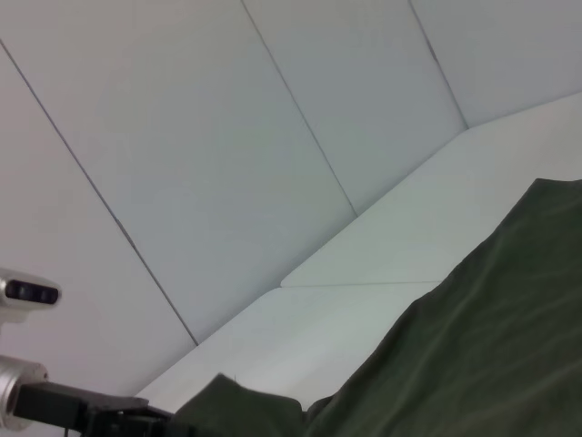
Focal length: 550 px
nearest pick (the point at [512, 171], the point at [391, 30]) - The point at [512, 171].
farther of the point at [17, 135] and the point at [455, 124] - The point at [455, 124].
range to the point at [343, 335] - 61.4cm.
